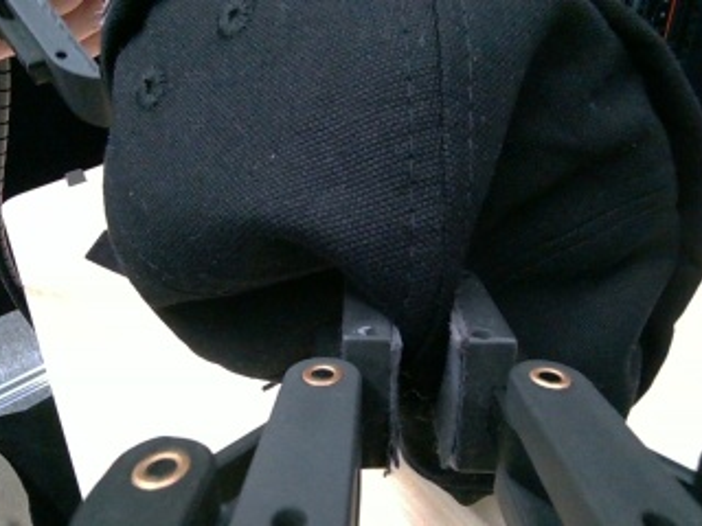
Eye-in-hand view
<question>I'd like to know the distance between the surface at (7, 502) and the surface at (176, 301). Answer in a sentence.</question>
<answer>The distance of the surface at (7, 502) from the surface at (176, 301) is about 33.6 cm.</answer>
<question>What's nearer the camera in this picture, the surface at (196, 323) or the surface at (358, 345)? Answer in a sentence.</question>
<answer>Measured from the camera, the closer of the surface at (196, 323) and the surface at (358, 345) is the surface at (358, 345).</answer>
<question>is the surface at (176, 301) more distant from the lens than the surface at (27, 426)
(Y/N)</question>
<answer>N</answer>
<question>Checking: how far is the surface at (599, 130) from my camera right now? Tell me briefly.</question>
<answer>The scene depth at the surface at (599, 130) is 9.0 cm.</answer>
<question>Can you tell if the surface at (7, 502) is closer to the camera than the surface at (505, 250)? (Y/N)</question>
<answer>N</answer>
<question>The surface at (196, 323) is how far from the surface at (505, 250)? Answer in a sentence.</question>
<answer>From the surface at (505, 250) to the surface at (196, 323) it is 7.4 cm.</answer>
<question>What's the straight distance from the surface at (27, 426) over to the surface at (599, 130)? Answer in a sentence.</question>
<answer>The distance from the surface at (27, 426) to the surface at (599, 130) is 46.0 cm.</answer>
